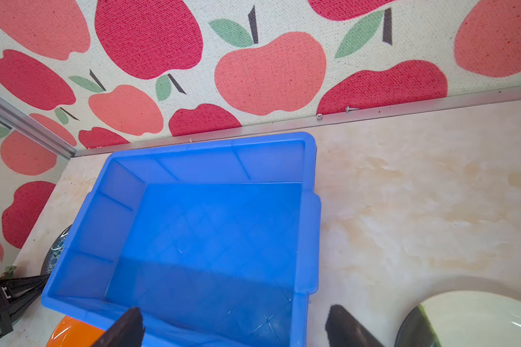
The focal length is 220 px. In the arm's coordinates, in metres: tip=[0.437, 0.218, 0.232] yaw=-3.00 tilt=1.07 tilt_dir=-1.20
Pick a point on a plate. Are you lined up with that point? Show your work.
Plate: pixel (474, 343)
Going straight down, the gripper lands at: (285, 328)
Gap right in the image ~ 0.154 m
Gap up in the image ~ -0.012 m
Image right, in the arm's axes = (cos(yaw), sin(yaw)) = (cos(-3.00), sin(-3.00)) = (-0.990, -0.141)
Image up, in the arm's axes = (-sin(yaw), cos(yaw)) = (0.141, -0.990)
Move = gap right * image right + gap up * image up = 0.154 * (-0.990, -0.141) + (-0.012) * (0.141, -0.990) = (-0.154, -0.010) m
New position = tip + move = (0.437, 0.218) + (-0.154, -0.010) = (0.283, 0.208) m
Length of the move = sqrt((-0.154)**2 + (-0.010)**2) = 0.154 m
Lined up (within 0.02 m)? 0.154 >= 0.02, so no
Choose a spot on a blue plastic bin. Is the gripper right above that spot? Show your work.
Blue plastic bin: pixel (194, 236)
Going straight down, the gripper lands at: (285, 328)
Gap right in the image ~ -0.150 m
Gap up in the image ~ 0.129 m
Image right, in the arm's axes = (cos(yaw), sin(yaw)) = (cos(-3.00), sin(-3.00)) = (-0.990, -0.141)
Image up, in the arm's axes = (-sin(yaw), cos(yaw)) = (0.141, -0.990)
Move = gap right * image right + gap up * image up = -0.150 * (-0.990, -0.141) + 0.129 * (0.141, -0.990) = (0.167, -0.107) m
New position = tip + move = (0.437, 0.218) + (0.167, -0.107) = (0.604, 0.111) m
Length of the move = sqrt(0.167**2 + (-0.107)**2) = 0.198 m
Lined up (within 0.02 m)? 0.198 >= 0.02, so no
